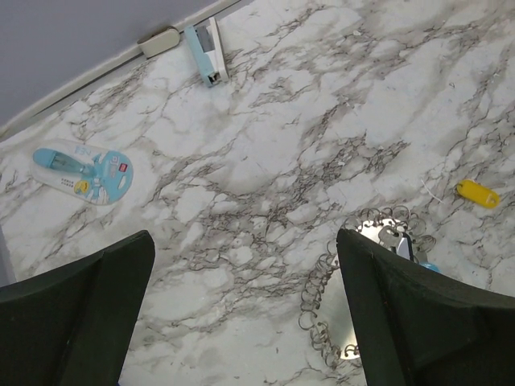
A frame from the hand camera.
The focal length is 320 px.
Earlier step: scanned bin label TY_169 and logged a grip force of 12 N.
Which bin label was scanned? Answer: TY_169
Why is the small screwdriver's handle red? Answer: The small screwdriver's handle is actually yellow, not red.
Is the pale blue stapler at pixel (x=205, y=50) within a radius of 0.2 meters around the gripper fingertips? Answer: no
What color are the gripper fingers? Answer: The gripper fingers are black.
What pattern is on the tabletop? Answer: Grey marble-like veining on white
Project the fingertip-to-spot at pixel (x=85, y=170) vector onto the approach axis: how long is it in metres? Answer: about 0.241 meters
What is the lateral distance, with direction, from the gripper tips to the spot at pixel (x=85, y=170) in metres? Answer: left 0.243 meters
